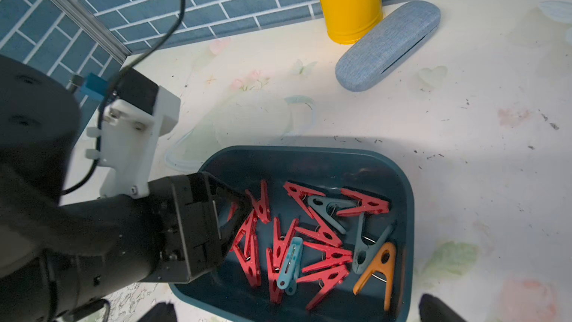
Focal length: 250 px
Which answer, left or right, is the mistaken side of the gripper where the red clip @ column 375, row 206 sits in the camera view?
left

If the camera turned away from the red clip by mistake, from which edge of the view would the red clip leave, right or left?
right

